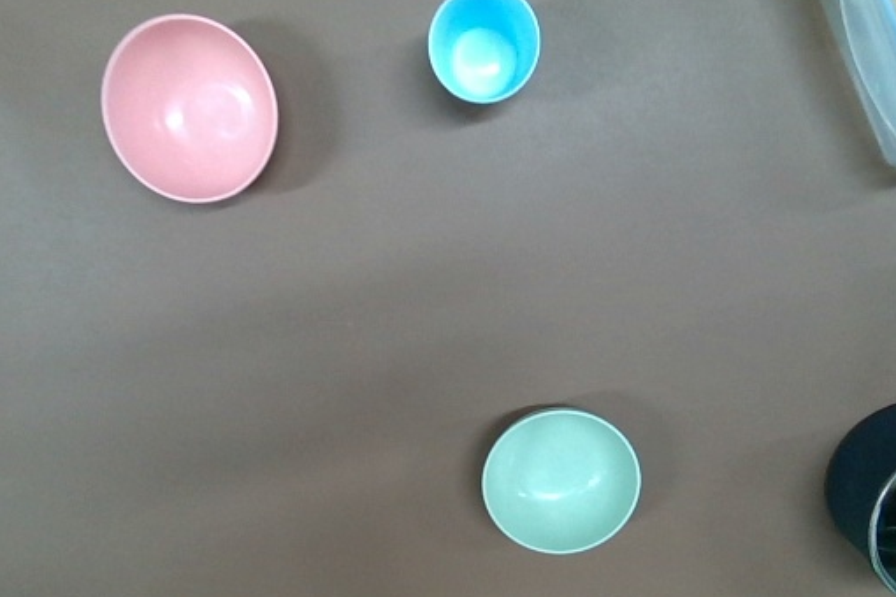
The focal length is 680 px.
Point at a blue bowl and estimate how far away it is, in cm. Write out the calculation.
Pixel: (484, 39)
Opposite edges: (429, 43), (540, 43)
Apparent size = 540 − 429 = 111 px
Actual size ≈ 8.1 cm
Distance from the camera = focal length × actual size ÷ apparent size = 680 × 8.1 ÷ 111 = 49.6 cm
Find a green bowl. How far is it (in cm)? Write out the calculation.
Pixel: (561, 478)
Opposite edges: (507, 535), (614, 428)
Apparent size = √((614 − 507)² + (535 − 428)²) = 151 px
Actual size ≈ 13.6 cm
Distance from the camera = focal length × actual size ÷ apparent size = 680 × 13.6 ÷ 151 = 61.2 cm
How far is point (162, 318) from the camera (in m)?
0.615
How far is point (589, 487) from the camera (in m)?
0.624
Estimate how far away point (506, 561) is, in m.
0.667
